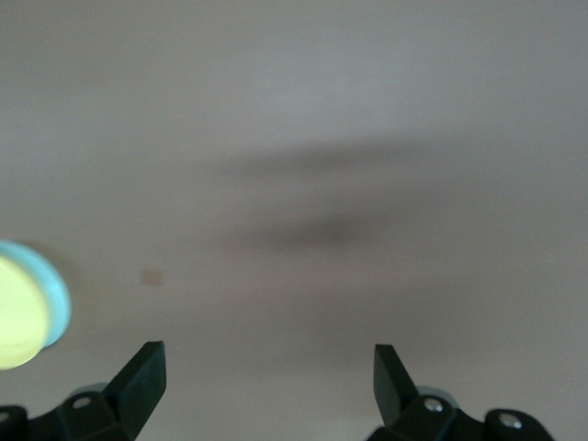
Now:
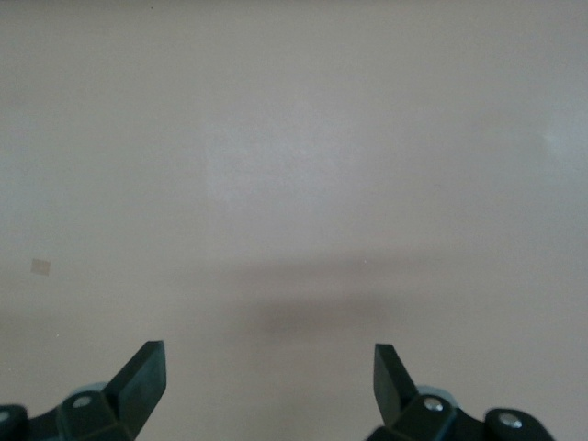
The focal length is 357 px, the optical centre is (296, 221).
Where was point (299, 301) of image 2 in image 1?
[459, 308]
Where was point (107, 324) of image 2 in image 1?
[232, 336]
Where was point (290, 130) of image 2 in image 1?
[460, 92]
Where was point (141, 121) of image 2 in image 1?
[255, 93]
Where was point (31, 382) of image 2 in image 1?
hidden
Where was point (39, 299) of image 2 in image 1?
[155, 311]
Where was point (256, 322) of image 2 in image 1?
[406, 332]
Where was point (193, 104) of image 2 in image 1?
[323, 63]
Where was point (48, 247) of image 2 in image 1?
[156, 256]
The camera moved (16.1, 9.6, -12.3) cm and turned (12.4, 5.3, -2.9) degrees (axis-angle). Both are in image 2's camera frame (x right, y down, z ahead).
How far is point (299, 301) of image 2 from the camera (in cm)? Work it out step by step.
Match in image 1: (459, 308)
Lens distortion: small
Without the rotation = (459, 308) rotated by (-12.4, -5.3, 2.9) degrees = (425, 399)
Parallax in x = 425 - 299 = 126 px
Pixels from centre = 425 - 296 = 129 px
Depth = (focal length * move right - pixels from centre * move ahead) / parallax = (357 * 16.1 - 129 * (-12.3)) / 126 = (5747.7 - (-1586.7)) / 126 = 7334.4 / 126 = 58.2 cm
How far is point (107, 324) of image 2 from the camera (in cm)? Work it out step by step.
Match in image 1: (232, 336)
Lens distortion: small
Without the rotation = (232, 336) rotated by (-12.4, -5.3, 2.9) degrees = (180, 428)
Parallax in y = 428 - 324 = 104 px
Pixels from centre = 428 - 221 = 207 px
Depth = (focal length * move down - pixels from centre * move ahead) / parallax = (357 * 9.6 - 207 * (-12.3)) / 104 = (3427.2 - (-2546.1)) / 104 = 5973.3 / 104 = 57.4 cm
